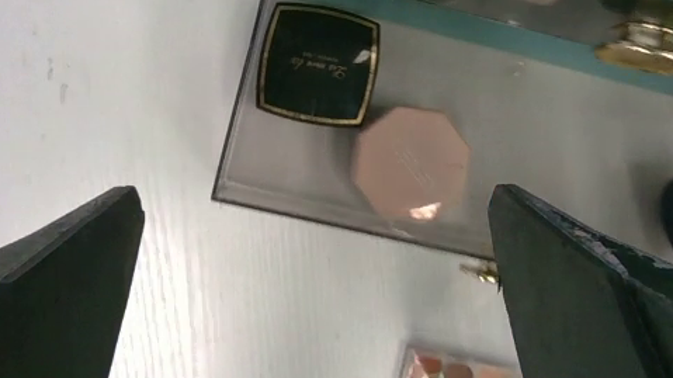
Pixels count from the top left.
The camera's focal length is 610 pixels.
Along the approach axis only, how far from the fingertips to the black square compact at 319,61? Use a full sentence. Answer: The black square compact at 319,61 lies ahead of the gripper tips, along the gripper axis, by 16.1 cm.
